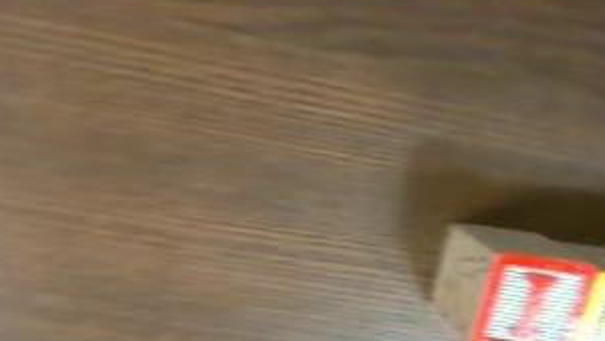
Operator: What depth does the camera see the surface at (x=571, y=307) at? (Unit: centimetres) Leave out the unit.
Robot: 19.0
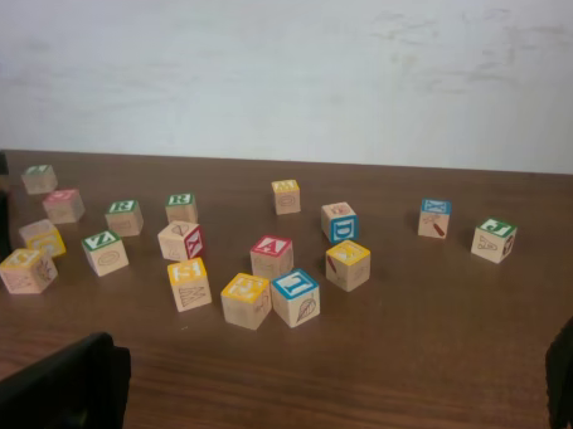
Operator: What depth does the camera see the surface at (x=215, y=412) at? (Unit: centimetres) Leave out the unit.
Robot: 27.9
